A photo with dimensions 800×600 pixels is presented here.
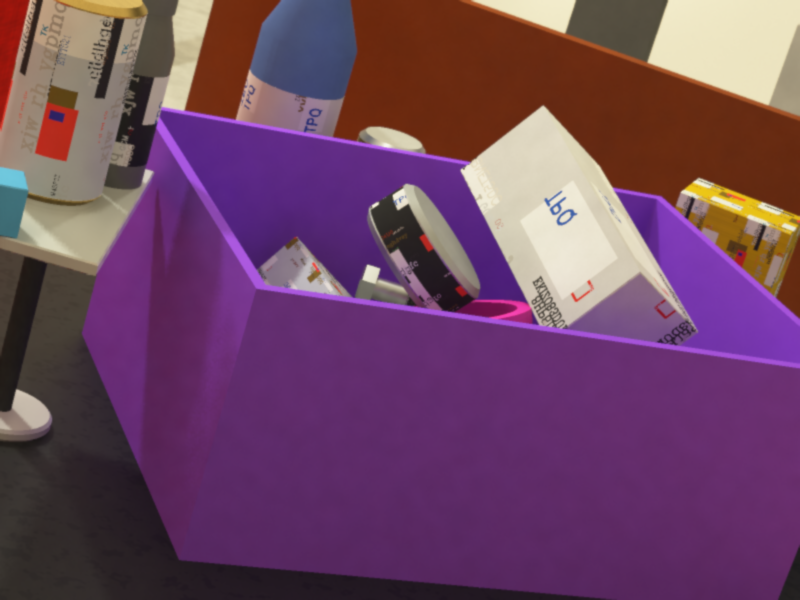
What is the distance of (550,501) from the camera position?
1.257 metres

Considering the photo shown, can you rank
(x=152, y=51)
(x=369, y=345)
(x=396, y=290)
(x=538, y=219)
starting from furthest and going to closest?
(x=396, y=290) > (x=538, y=219) > (x=152, y=51) > (x=369, y=345)

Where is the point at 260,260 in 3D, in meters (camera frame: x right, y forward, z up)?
(-0.097, 1.459, 0.027)

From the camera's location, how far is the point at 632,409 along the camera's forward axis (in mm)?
1248

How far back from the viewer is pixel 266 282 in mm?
1415

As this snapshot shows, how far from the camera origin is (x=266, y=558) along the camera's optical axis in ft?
3.969

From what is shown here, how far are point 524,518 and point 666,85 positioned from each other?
2.747ft

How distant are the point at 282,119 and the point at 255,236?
0.181 meters

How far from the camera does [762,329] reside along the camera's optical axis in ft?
4.564

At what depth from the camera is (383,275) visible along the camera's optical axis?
1495 millimetres

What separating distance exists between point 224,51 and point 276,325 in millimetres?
1013

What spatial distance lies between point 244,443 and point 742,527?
0.336 metres

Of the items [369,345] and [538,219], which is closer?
[369,345]

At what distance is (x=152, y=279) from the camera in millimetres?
1313

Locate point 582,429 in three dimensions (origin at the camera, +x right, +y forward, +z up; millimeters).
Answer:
(108, 1242, -76)

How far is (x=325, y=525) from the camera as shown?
3.980 ft

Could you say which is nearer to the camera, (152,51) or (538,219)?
(152,51)
